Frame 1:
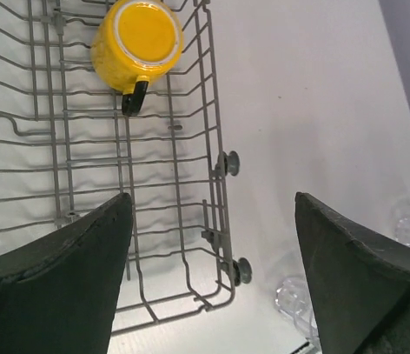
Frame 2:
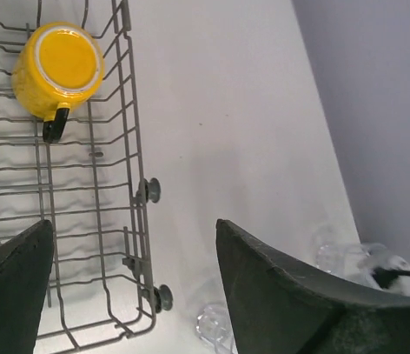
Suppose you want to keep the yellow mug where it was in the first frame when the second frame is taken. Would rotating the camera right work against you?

yes

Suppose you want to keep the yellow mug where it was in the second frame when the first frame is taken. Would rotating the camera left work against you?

yes

